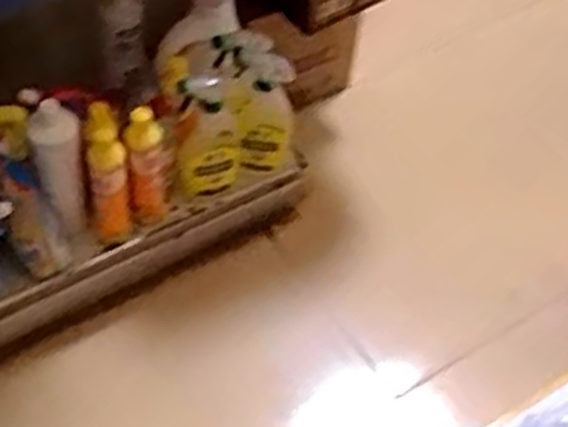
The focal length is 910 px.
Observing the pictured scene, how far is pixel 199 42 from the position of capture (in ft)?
4.700

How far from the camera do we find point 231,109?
1.441 m

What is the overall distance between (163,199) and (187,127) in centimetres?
12.9

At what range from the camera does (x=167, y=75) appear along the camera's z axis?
137.4 centimetres

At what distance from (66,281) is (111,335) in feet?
0.684

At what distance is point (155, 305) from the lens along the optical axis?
1677 mm

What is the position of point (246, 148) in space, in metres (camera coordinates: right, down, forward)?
(-0.063, -0.106, 1.492)

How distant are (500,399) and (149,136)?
108.7 cm

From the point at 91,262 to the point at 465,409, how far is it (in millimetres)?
968

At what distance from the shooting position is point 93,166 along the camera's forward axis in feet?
4.403

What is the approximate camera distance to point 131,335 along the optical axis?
1665 mm

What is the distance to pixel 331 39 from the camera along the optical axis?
1.657m

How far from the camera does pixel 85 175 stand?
1.353 meters

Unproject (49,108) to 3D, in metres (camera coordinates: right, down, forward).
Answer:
(-0.336, -0.151, 1.276)

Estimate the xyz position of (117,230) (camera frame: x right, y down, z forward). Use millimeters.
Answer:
(-270, 28, 1455)

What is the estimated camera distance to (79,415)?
1588 mm
